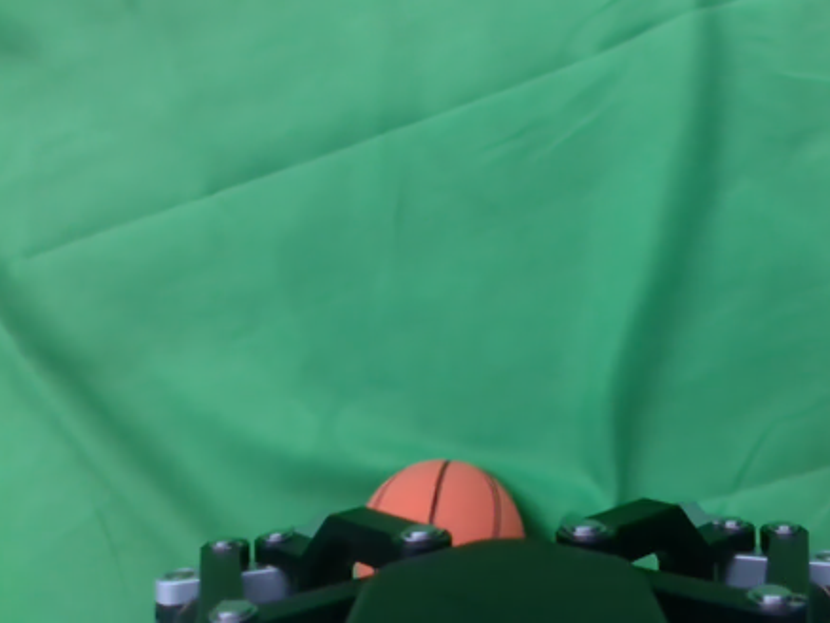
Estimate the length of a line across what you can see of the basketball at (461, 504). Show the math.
Physical size: about 5.0 cm
Edges: (395, 474), (523, 532)
Apparent size = sqrt((523 - 395)^2 + (532 - 474)^2) = 141 px
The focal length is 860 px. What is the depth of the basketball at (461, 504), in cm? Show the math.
Depth = focal length * physical size / apparent size = 860 * 5.0 / 141 = 30.5 cm
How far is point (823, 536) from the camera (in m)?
0.32
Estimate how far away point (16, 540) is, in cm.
35.8
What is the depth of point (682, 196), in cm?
33.1
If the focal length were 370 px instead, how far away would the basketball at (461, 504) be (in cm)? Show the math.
Depth = focal length * physical size / apparent size = 370 * 5.0 / 141 = 13.1 cm
